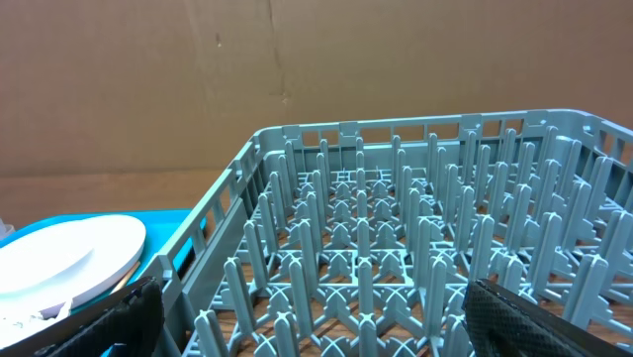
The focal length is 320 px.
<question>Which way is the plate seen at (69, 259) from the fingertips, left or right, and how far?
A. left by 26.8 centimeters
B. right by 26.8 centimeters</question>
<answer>A</answer>
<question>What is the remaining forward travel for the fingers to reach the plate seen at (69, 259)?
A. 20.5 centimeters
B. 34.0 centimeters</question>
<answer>A</answer>
